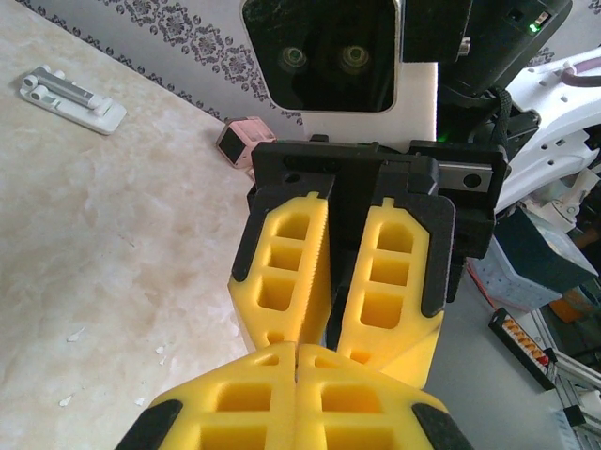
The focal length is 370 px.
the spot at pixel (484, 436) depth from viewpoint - 50 cm.
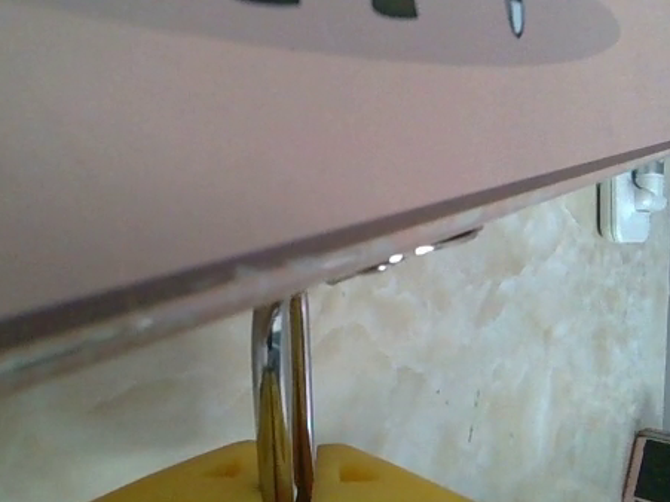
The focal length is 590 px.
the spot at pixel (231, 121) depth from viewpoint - 5 cm.
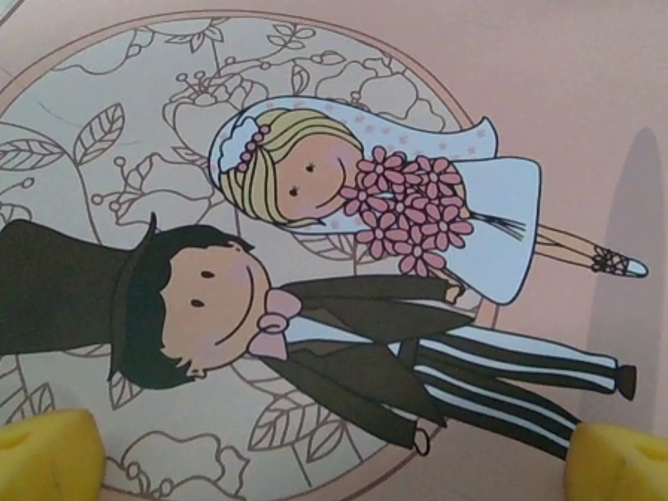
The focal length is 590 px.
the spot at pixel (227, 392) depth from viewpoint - 11 cm.
